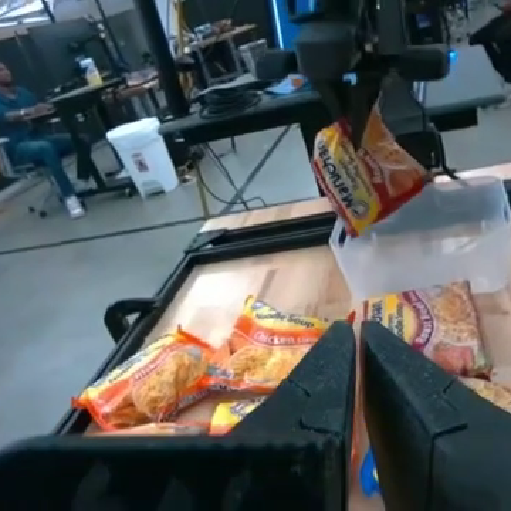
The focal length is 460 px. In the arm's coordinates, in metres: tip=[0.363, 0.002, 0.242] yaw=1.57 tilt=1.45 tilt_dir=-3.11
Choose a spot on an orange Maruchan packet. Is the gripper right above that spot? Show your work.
Orange Maruchan packet: pixel (369, 176)
Going straight down, the gripper lands: below the picture
Error right in the picture ≈ 0.026 m
Error up in the picture ≈ 0.390 m
Picture right, in the arm's axes = (cos(yaw), sin(yaw)) = (cos(1.57), sin(1.57)) = (0.001, 1.000)
Picture up, in the arm's axes = (-sin(yaw), cos(yaw)) = (-1.000, 0.001)
Move = error right × picture right + error up × picture up = 0.026 × (0.001, 1.000) + 0.390 × (-1.000, 0.001) = (-0.390, 0.026) m
Goal = tip + move = (0.363, 0.002) + (-0.390, 0.026) = (-0.027, 0.028) m
Distance to move = √((-0.390)² + 0.026²) = 0.391 m
Lined up (within 0.02 m)? 0.391 ≥ 0.02, so no
